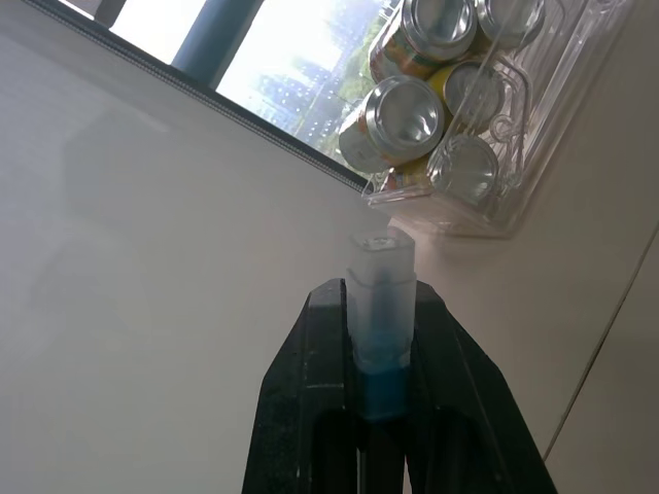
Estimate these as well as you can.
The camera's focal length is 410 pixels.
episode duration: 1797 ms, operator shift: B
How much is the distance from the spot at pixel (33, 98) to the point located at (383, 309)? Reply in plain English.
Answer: The real-world distance between the spot at pixel (33, 98) and the point located at (383, 309) is approximately 59.5 cm.
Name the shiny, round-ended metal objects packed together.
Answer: drink cans
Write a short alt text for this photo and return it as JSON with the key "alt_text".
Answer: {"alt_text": "A black gripper holds a small translucent item with a blue lower part near a clear plastic bin by a window."}
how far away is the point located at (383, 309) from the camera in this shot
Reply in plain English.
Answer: The distance from the camera to the point located at (383, 309) is 6.6 cm.
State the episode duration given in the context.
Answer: The episode duration is 1797 ms.
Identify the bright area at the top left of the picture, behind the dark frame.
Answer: a window
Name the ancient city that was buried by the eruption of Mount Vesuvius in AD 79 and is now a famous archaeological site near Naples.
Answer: The city was Pompeii.
